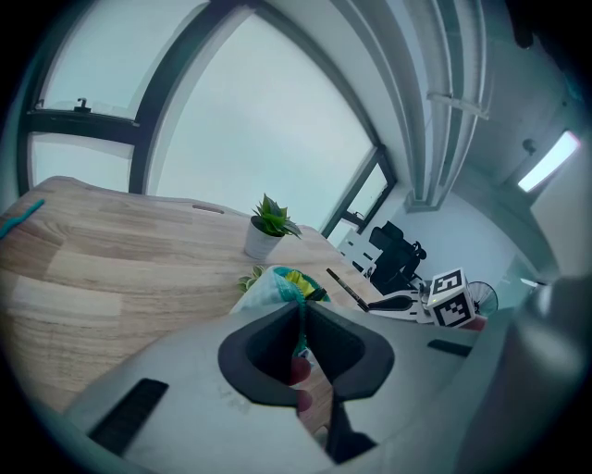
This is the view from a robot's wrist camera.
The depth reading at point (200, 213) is 0.42 m.
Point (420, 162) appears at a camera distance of 1.28 m.
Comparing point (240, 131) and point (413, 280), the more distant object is point (413, 280).
